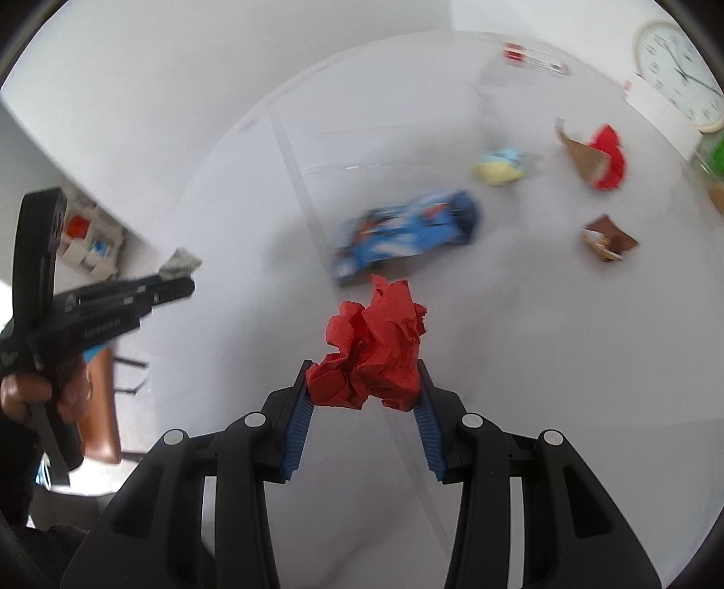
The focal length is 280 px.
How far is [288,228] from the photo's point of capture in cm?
26.0

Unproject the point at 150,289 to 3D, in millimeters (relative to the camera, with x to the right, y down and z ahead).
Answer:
(-147, -5, 153)

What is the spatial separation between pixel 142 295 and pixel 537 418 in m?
0.28

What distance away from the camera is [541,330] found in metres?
0.17

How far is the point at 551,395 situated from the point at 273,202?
0.31 metres

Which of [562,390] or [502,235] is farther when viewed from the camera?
[502,235]

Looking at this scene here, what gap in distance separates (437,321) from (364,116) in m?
0.29

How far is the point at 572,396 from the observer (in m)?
0.15

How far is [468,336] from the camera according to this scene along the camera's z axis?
185 mm

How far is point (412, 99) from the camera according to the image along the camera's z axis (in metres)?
0.32

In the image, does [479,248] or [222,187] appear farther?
[222,187]

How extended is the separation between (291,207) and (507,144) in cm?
25.2

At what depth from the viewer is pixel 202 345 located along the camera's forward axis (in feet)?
0.75

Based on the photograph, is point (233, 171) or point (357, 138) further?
point (233, 171)

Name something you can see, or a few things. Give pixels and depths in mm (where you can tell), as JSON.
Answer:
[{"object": "small brown wrapper scrap", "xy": [609, 240]}, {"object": "pale yellow-and-blue wad", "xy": [500, 170], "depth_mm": 213}, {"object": "crumpled red paper ball", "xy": [373, 351], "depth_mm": 101}, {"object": "blue snack wrapper", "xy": [407, 227], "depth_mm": 190}]

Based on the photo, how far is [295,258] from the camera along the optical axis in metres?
0.24

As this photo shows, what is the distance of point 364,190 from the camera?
25.8 centimetres

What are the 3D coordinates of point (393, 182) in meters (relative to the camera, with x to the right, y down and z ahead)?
(0.032, -0.111, 0.255)
